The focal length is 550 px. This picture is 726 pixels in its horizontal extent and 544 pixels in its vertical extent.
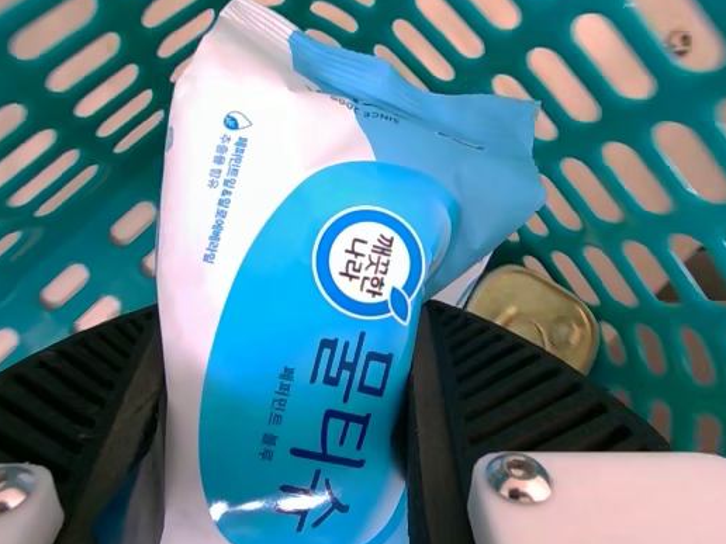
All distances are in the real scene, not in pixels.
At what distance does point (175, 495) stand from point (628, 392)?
0.176m

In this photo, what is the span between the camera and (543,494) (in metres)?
0.064

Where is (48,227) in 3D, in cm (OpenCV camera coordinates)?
(-11.5, -1.7, 19.4)

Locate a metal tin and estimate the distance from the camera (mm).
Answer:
(535, 314), 212 mm

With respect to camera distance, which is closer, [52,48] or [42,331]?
[52,48]

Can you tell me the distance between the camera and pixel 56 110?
0.144 m

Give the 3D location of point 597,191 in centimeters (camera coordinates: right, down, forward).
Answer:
(7.2, -2.5, 17.4)

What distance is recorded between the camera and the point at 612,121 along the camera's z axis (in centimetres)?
14.9

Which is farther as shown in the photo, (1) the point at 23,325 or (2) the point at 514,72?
(1) the point at 23,325

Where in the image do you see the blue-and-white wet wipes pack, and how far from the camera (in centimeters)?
(291, 280), 10.5 centimeters

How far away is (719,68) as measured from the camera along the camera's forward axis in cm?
11.9

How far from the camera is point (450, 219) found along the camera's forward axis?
0.387 feet

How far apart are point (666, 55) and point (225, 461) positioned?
128mm

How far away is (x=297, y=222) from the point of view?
0.105m

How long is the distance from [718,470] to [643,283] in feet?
0.424

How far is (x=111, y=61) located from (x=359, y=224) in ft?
0.298

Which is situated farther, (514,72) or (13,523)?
(514,72)

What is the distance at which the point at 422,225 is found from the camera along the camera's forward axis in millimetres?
111

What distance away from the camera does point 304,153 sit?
0.350 ft
